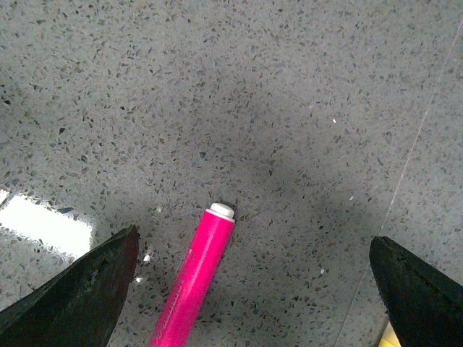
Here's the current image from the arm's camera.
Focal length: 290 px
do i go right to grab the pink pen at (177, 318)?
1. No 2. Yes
1
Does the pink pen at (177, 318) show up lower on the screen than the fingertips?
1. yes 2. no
1
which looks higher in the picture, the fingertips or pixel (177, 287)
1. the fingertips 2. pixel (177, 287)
1
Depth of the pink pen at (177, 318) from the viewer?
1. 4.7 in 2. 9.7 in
1
